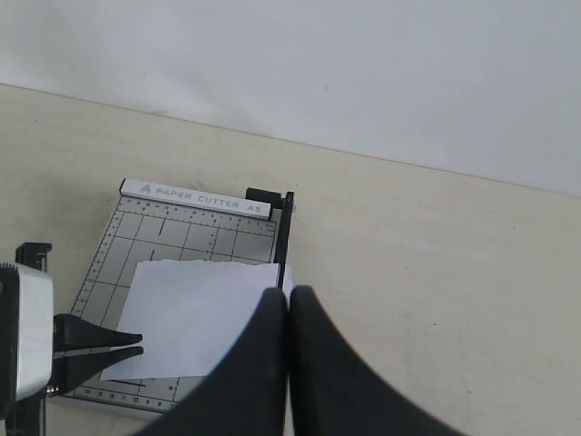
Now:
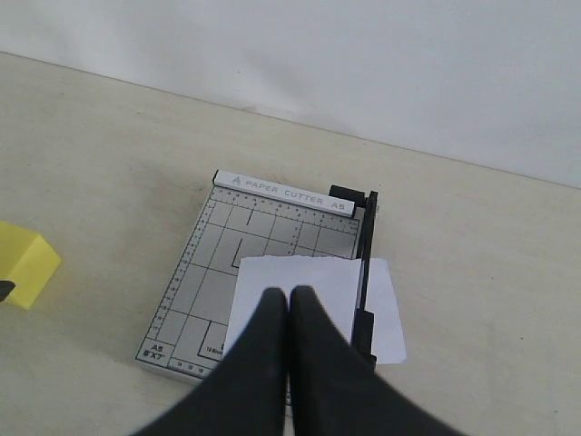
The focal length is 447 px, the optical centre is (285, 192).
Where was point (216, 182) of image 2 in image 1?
[123, 191]
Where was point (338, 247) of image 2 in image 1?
[255, 251]
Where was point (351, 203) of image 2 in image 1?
[268, 205]
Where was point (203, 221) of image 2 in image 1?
[110, 234]
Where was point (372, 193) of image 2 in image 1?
[289, 193]
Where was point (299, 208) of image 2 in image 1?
[214, 214]
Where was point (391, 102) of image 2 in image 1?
[302, 102]
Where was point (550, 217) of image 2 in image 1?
[455, 206]
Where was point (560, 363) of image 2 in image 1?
[469, 345]
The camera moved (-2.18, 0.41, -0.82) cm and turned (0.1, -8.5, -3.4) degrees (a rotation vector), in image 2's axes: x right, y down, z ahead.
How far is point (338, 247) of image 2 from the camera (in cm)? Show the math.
Same point in image 1: (255, 251)
Lens distortion: small
Corrected for the turn = (255, 251) rotated by (-0.1, 8.5, 3.4) degrees = (318, 252)
Shift in x = 318 - 338 = -20 px
Pixels from centre = 318 - 285 = 33 px
Depth = (focal length * move right - pixels from centre * move ahead) / shift = (447 * (-2.18) - 33 * (-0.82)) / (-20) = (-974.46 - (-27.06)) / (-20) = -947.4 / (-20) = 47.4 cm
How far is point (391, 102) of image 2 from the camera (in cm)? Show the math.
Same point in image 1: (302, 102)
Lens distortion: small
Corrected for the turn = (302, 102) rotated by (-0.1, 8.5, 3.4) degrees = (375, 104)
Shift in x = 375 - 391 = -16 px
Pixels from centre = 375 - 285 = 90 px
Depth = (focal length * move right - pixels from centre * move ahead) / shift = (447 * (-2.18) - 90 * (-0.82)) / (-16) = (-974.46 - (-73.8)) / (-16) = -900.66 / (-16) = 56.3 cm
